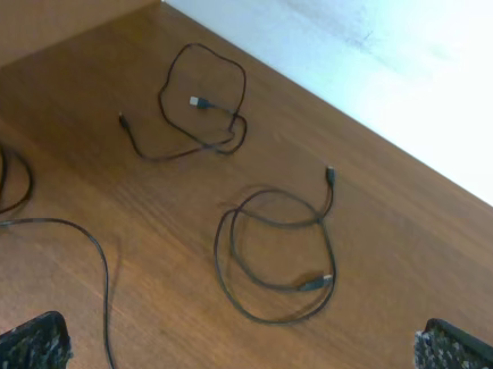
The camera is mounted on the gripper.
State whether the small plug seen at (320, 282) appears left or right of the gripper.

Relative to the gripper, the small plug seen at (320, 282) is on the right.

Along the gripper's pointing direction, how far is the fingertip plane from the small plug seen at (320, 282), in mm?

The forward offset of the small plug seen at (320, 282) from the gripper's fingertips along the gripper's pointing direction is 306 mm.

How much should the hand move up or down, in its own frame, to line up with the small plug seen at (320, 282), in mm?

The TCP, moving up or down in the gripper's frame to center on the small plug seen at (320, 282), needs to go 221 mm down.

